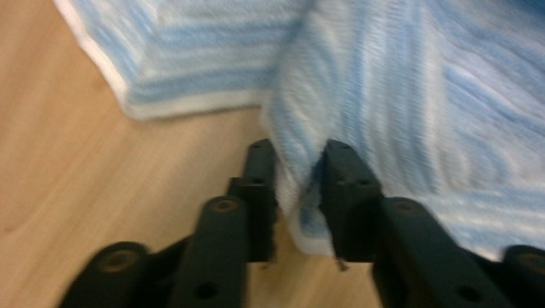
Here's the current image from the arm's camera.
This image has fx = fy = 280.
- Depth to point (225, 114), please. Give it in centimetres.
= 13.3
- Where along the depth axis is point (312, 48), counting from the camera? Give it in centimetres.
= 10.2
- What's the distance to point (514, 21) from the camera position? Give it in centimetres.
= 11.5
